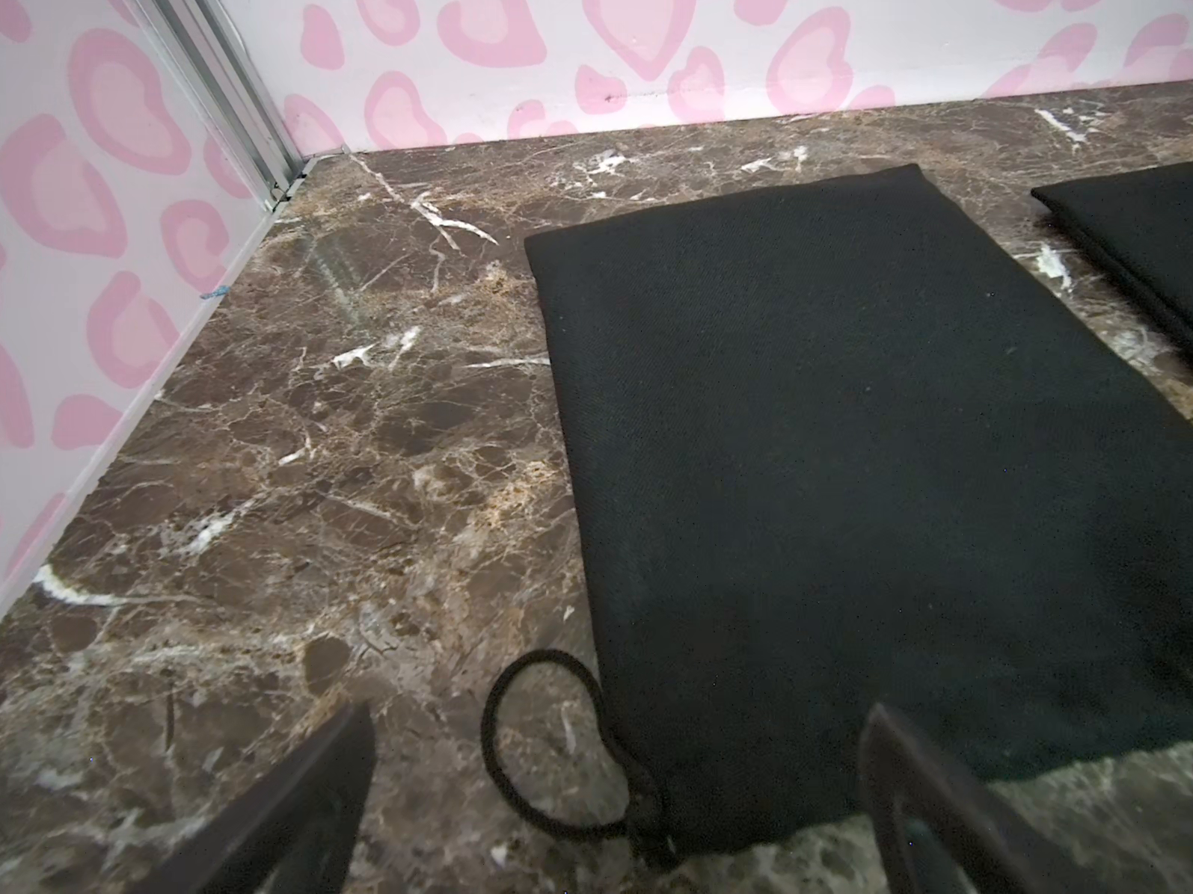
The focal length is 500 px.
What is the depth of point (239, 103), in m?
0.356
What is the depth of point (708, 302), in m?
0.217
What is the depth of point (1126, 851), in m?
0.120
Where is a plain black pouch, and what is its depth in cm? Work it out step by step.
Location: (894, 499)
Edge pixels: (582, 553), (1182, 417)
Span in the image = √((1182 - 582)² + (553 - 417)²) = 615 px
Actual span ≈ 19.9 cm
Distance from the camera = focal length × actual span / span in the image = 500 × 19.9 / 615 = 16.2 cm
